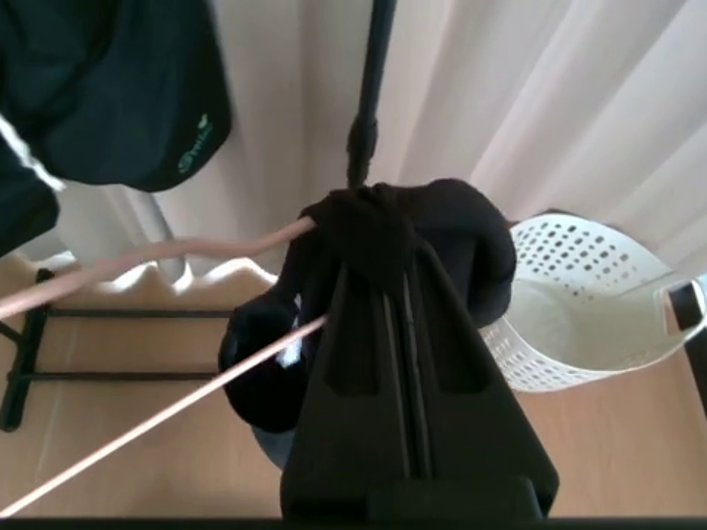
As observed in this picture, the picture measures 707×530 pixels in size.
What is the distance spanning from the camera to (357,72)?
27.32 inches

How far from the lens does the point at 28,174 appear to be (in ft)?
1.69

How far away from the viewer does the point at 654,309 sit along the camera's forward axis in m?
1.10

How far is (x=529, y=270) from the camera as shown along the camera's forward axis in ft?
4.35

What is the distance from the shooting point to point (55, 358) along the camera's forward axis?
1.19 metres

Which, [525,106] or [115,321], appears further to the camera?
[115,321]

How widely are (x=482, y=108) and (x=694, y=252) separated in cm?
81.9

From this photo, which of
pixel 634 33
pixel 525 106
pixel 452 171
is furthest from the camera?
pixel 452 171

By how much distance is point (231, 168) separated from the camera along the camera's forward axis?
904 millimetres

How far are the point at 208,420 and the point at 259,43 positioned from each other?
0.88 metres

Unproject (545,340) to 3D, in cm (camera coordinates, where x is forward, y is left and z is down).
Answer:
(130.6, -52.5, 20.6)

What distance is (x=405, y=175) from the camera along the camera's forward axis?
1028 mm

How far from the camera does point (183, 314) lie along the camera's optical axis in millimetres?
1264

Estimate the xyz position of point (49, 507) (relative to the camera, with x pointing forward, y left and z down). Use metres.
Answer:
(1.054, 0.674, 0.538)

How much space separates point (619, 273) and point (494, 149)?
576 millimetres

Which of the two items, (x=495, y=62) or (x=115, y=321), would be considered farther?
(x=115, y=321)

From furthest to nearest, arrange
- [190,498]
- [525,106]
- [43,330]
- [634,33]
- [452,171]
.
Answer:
[43,330] → [190,498] → [452,171] → [525,106] → [634,33]

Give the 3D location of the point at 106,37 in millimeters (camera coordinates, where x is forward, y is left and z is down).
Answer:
(510, 264, -244)

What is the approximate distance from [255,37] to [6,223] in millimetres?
397

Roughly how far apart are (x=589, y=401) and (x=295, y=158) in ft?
3.29

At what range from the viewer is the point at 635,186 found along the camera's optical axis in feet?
3.26

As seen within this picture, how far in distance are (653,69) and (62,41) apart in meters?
0.77
